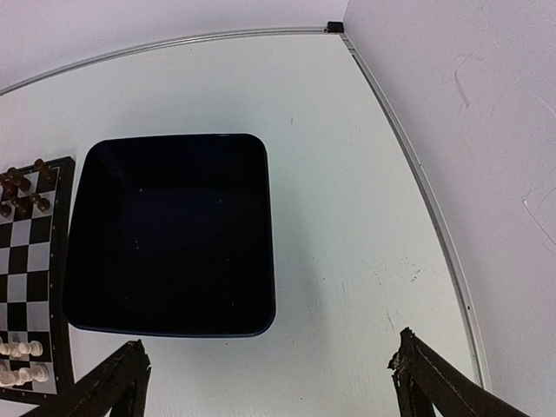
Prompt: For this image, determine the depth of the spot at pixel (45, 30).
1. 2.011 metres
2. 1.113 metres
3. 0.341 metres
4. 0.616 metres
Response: 3.

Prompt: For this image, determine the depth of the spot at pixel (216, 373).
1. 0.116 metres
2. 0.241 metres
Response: 2.

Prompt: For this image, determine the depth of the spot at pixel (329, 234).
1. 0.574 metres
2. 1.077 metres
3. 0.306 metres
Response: 3.

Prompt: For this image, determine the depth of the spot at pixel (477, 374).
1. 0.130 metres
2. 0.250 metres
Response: 2.

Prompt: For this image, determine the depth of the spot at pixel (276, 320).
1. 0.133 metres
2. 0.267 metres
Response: 2.

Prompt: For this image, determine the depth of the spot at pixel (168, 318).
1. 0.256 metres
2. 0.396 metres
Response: 1.

